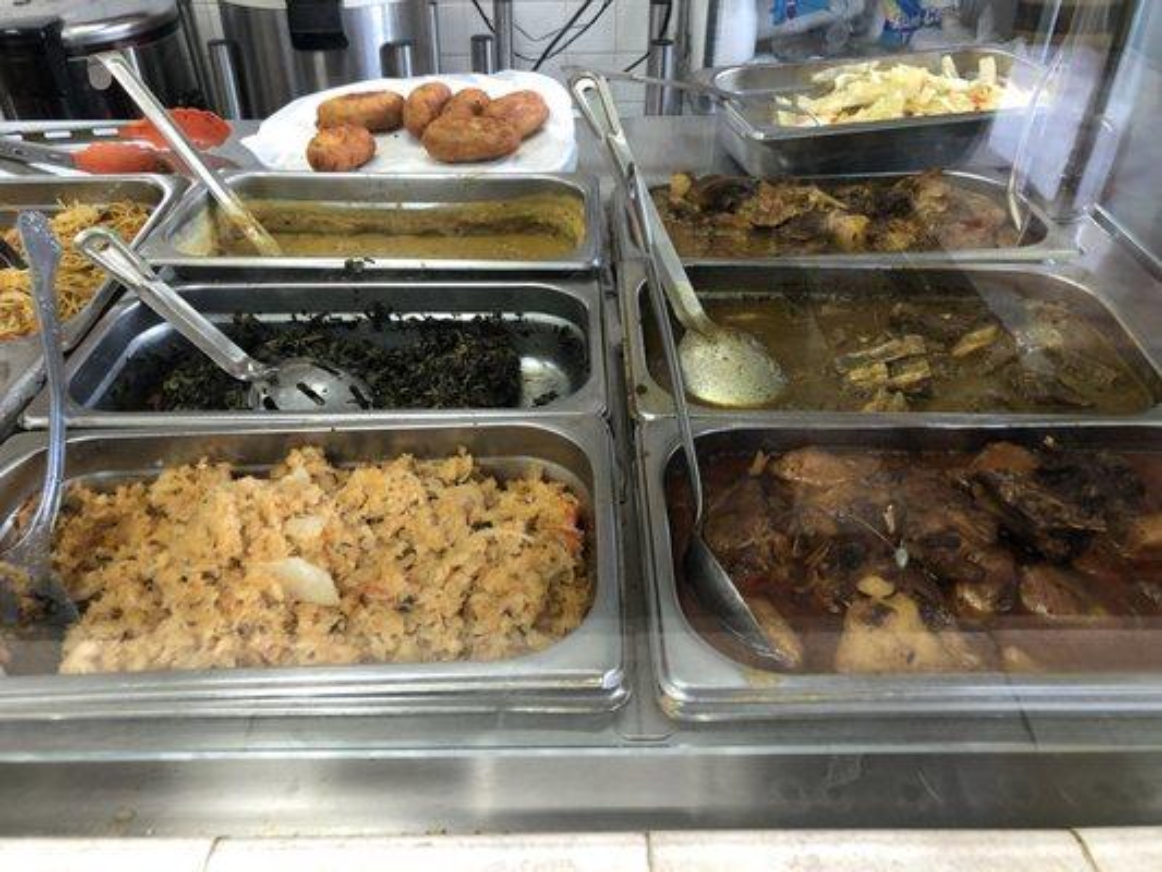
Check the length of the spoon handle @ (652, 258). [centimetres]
28.8 cm
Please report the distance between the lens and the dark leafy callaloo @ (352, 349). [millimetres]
601 mm
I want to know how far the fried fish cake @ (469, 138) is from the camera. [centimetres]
74.9 cm
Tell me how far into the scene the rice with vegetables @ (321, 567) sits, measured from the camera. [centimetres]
46.8 cm
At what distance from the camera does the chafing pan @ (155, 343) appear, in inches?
24.1 in
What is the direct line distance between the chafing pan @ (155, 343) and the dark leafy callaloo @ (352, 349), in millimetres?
124 mm
